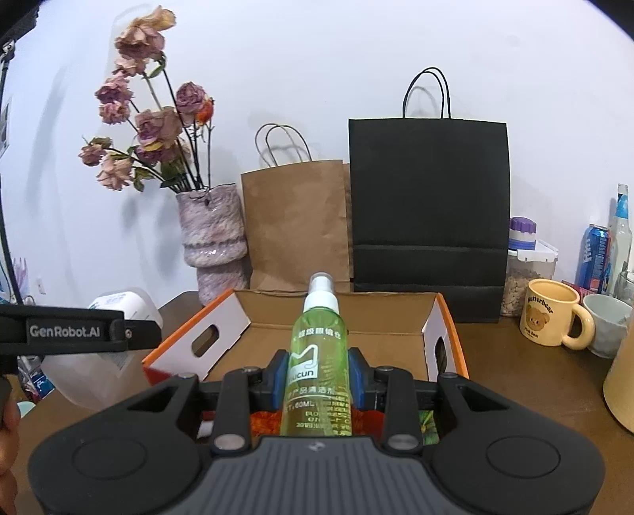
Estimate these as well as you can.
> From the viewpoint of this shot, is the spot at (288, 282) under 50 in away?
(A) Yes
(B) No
A
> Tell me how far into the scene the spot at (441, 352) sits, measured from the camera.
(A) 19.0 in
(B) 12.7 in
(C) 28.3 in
B
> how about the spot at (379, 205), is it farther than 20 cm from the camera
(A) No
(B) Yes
B
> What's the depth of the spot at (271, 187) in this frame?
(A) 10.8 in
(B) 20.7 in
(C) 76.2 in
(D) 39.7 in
B
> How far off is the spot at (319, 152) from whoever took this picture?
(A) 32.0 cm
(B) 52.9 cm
B
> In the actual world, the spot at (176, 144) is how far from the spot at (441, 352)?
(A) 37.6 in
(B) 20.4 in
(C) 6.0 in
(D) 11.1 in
B
